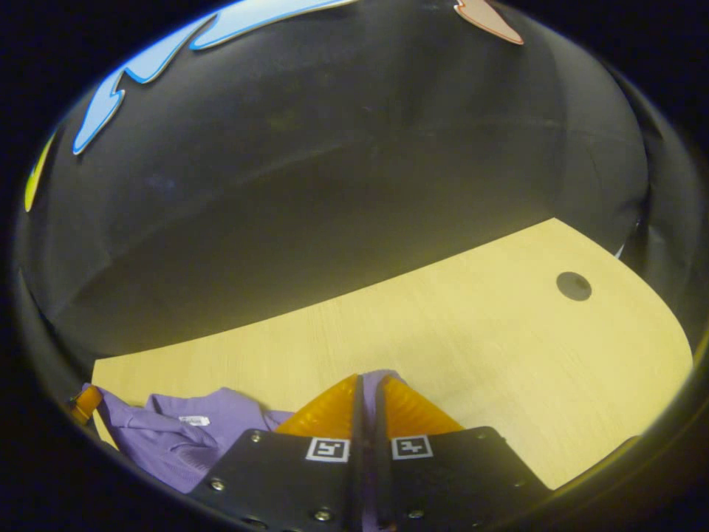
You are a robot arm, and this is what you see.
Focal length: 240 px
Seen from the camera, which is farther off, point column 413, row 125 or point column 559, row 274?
point column 559, row 274
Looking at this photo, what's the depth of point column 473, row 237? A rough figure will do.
approximately 0.28 m
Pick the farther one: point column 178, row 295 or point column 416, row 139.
point column 178, row 295
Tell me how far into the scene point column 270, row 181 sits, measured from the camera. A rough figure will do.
approximately 0.18 m
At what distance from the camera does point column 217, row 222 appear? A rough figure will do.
approximately 0.19 m
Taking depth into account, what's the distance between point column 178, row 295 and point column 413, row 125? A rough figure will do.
approximately 0.33 m
